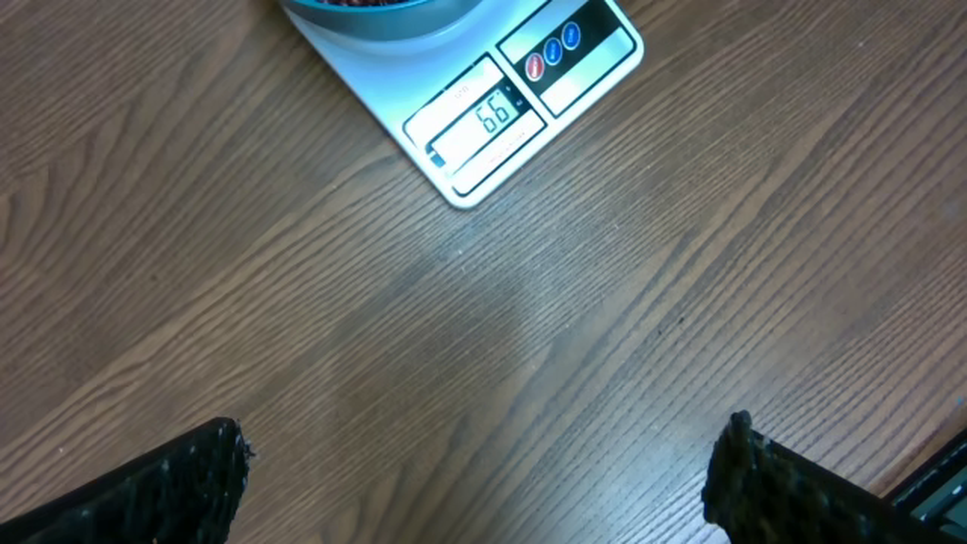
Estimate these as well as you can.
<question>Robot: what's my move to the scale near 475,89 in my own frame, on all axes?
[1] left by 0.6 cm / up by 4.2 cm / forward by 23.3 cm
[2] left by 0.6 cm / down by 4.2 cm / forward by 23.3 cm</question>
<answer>1</answer>
